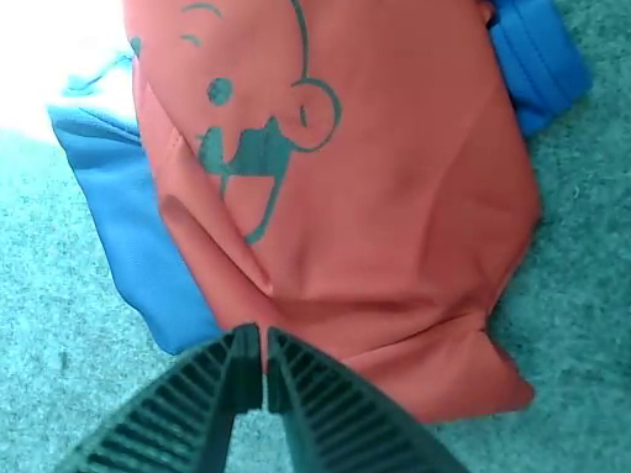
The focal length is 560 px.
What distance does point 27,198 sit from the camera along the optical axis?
27.2 centimetres

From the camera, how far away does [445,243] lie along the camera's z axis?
0.214 m

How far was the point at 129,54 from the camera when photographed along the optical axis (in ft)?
0.782

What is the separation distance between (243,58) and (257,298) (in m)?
0.091

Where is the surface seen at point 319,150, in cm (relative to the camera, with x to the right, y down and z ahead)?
(0.1, -3.3, 21.3)

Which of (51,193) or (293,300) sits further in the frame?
(51,193)

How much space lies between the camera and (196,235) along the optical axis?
0.704 ft

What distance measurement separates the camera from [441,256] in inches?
8.34

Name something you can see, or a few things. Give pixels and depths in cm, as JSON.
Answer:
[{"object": "blue shirt", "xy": [136, 234], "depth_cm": 23.2}]

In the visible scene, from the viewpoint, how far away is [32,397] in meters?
0.267

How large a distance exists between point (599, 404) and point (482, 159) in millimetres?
106

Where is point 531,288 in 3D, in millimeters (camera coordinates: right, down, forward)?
(87, 21, 228)

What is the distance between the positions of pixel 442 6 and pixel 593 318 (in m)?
0.133

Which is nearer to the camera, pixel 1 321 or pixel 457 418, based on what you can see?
pixel 457 418

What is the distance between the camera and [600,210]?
22.5 centimetres

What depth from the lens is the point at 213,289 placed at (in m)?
0.217

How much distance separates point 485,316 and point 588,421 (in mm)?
61

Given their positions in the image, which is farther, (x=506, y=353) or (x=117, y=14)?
(x=117, y=14)
